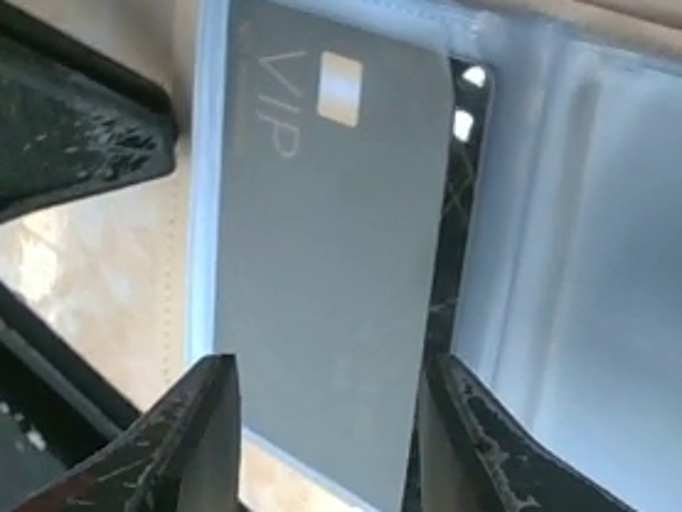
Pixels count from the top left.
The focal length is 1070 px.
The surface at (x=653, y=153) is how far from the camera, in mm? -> 143 mm
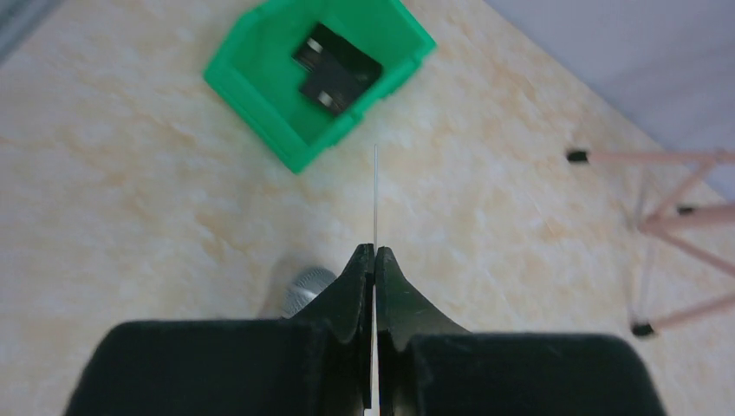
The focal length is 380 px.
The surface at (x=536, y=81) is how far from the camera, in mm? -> 524 mm
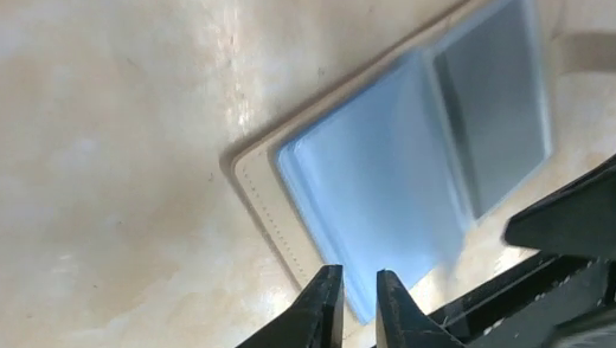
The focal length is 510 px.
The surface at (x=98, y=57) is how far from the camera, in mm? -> 146 mm
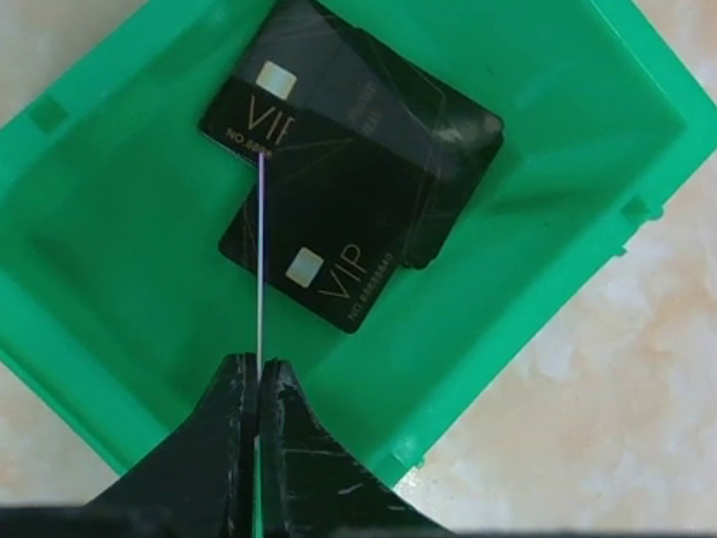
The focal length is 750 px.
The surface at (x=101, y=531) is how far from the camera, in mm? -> 31 mm
